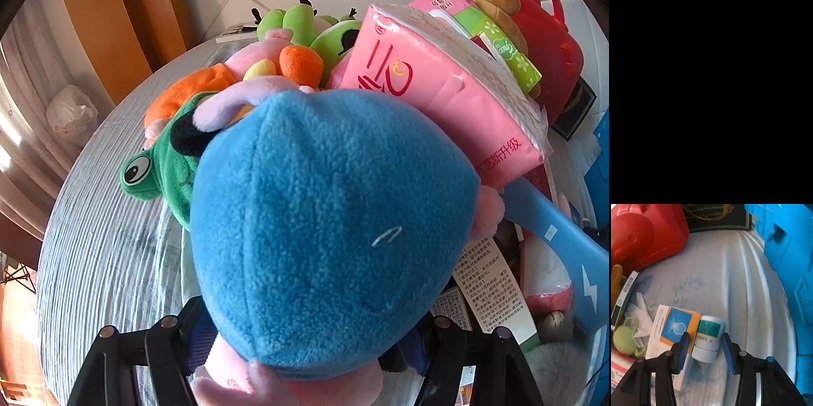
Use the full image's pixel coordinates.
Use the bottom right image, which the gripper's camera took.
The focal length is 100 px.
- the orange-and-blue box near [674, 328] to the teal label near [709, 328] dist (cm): 5.1
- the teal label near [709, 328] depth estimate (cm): 11.6
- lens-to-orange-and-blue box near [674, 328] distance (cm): 12.5
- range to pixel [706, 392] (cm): 10.2
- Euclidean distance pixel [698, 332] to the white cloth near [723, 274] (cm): 10.9
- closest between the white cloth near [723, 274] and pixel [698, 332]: pixel [698, 332]
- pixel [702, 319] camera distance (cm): 12.3
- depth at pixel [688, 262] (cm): 19.2
